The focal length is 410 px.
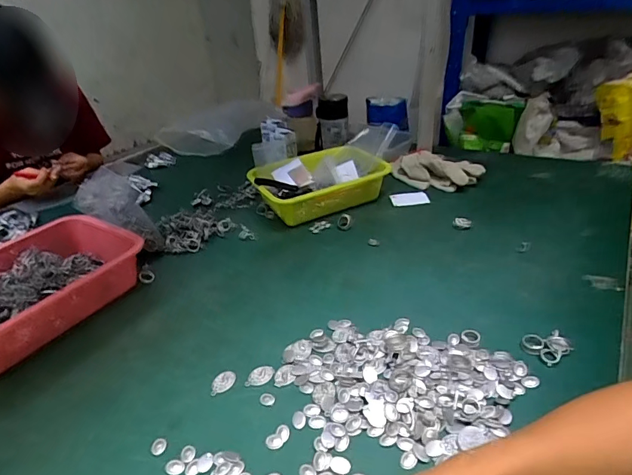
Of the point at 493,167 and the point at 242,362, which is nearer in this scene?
the point at 242,362

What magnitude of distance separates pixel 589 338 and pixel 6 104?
149.2cm

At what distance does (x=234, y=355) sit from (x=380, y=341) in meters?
0.190

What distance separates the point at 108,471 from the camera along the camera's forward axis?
0.420 m

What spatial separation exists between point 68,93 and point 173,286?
0.902 m

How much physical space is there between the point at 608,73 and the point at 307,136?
119.4cm

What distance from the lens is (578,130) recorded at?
5.564 feet

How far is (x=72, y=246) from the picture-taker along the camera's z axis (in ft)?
2.583

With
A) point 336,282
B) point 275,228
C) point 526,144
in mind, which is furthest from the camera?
point 526,144

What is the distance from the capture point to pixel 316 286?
654 millimetres

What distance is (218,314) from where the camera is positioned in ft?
2.017

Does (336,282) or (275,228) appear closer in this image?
(336,282)

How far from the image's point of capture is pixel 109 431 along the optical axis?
0.460 metres

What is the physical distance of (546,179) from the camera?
900 mm

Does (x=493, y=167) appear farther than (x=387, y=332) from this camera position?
Yes

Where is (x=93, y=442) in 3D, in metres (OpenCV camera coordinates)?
(-0.243, 0.224, 0.449)

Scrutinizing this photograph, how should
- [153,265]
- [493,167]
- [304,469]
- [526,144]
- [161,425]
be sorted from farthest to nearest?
[526,144]
[493,167]
[153,265]
[161,425]
[304,469]

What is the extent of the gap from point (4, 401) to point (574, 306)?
0.736 m

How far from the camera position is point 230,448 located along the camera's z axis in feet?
1.398

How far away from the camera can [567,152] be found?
169.9cm

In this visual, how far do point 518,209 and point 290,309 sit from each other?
0.492 metres

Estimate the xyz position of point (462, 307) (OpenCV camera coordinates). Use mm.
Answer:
(204, 97, 577)

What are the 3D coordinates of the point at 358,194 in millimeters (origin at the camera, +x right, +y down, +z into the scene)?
(85, -88, 835)
